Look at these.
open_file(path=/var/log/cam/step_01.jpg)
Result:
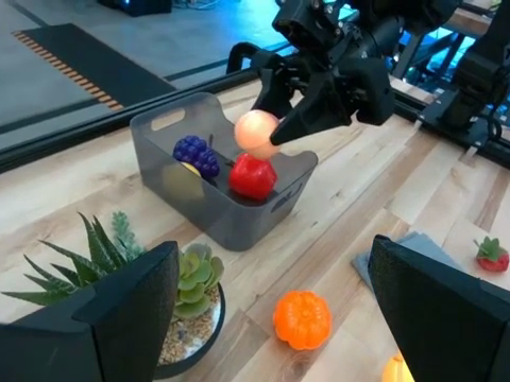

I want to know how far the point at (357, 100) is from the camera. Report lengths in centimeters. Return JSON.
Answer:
{"result_cm": 33.0}
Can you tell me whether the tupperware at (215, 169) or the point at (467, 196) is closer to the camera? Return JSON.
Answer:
{"result": "tupperware at (215, 169)"}
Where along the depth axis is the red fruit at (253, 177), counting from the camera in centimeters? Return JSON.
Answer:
{"result_cm": 41.5}
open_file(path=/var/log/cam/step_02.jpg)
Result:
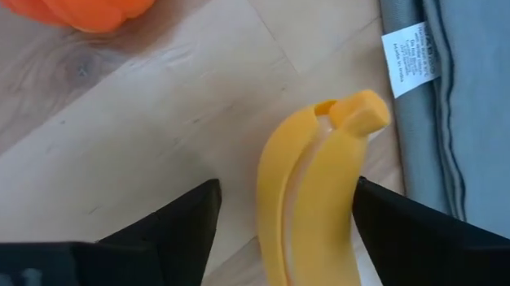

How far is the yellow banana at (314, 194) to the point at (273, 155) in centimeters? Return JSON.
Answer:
{"result_cm": 1.8}
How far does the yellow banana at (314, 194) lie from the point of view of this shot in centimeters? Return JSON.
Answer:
{"result_cm": 8.4}
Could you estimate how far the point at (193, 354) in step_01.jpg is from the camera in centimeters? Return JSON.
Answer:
{"result_cm": 24.2}
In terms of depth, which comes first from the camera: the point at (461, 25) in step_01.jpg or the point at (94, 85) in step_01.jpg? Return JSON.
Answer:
{"result": "point at (461, 25) in step_01.jpg"}
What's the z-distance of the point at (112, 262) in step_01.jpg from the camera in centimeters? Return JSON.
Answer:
{"result_cm": 22.8}
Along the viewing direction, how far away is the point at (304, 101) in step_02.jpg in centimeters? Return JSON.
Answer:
{"result_cm": 11.1}
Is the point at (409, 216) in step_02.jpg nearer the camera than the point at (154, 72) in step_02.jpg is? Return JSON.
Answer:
{"result": true}
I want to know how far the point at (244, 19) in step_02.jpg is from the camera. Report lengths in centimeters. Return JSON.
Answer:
{"result_cm": 10.2}
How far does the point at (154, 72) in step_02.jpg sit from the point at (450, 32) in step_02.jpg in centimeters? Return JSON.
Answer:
{"result_cm": 11.8}
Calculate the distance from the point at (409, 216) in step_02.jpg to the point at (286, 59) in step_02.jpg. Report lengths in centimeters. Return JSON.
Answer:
{"result_cm": 7.1}
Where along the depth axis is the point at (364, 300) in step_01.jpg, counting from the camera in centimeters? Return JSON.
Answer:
{"result_cm": 37.1}
